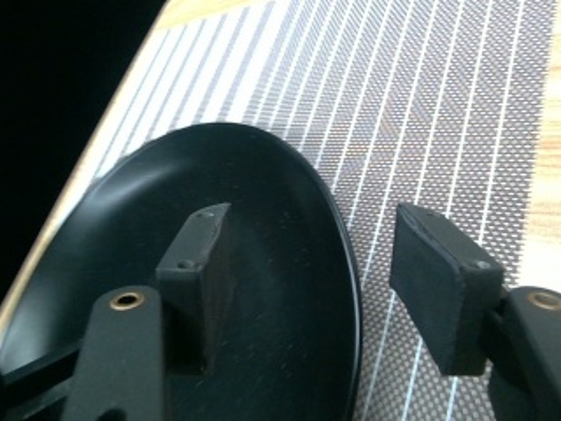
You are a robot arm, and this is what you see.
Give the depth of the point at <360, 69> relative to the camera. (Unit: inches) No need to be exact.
Approx. 8in.

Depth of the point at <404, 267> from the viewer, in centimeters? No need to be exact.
Approx. 9cm.

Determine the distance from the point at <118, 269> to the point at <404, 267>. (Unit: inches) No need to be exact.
Approx. 7in.

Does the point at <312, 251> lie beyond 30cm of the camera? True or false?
False.

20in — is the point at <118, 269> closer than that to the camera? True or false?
True.

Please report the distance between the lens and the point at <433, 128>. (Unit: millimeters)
Approx. 162mm.

